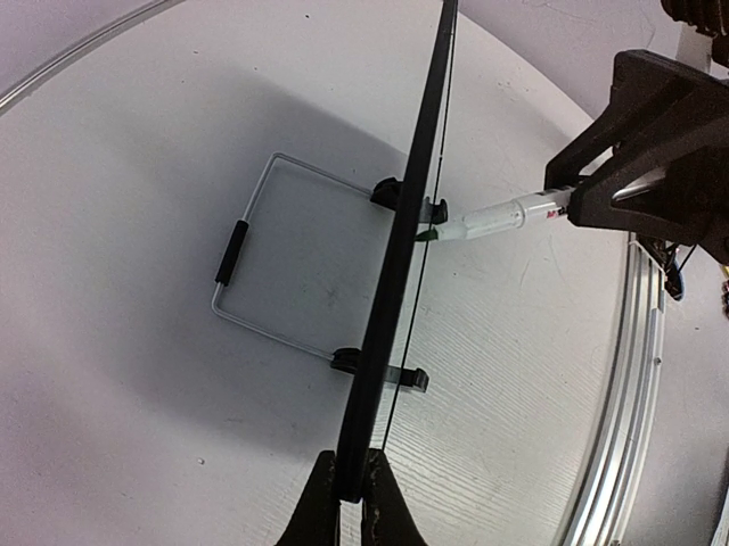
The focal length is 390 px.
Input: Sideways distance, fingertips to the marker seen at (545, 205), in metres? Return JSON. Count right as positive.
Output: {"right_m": 0.062}
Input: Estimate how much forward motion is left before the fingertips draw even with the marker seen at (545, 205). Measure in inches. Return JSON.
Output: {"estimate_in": 2.0}
